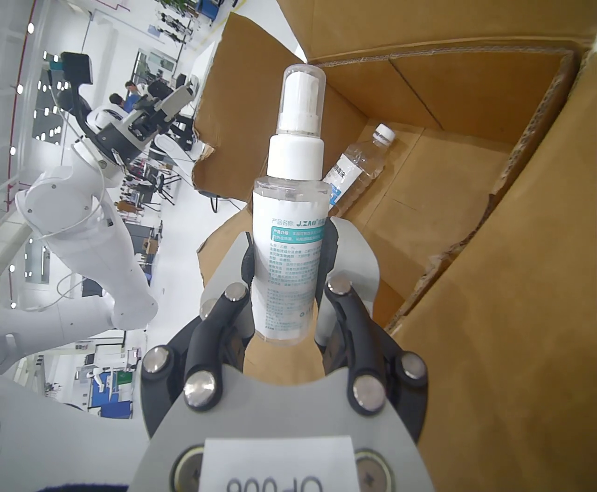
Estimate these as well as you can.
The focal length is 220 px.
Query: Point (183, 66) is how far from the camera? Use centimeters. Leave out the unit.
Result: 493
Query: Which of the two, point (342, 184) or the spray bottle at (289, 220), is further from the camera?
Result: point (342, 184)
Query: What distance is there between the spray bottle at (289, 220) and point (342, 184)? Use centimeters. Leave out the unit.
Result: 27
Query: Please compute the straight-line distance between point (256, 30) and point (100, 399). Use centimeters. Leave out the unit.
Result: 536
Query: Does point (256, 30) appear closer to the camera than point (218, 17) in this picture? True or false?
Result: true
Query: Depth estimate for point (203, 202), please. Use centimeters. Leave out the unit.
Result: 314
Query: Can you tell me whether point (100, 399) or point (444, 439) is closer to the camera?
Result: point (444, 439)
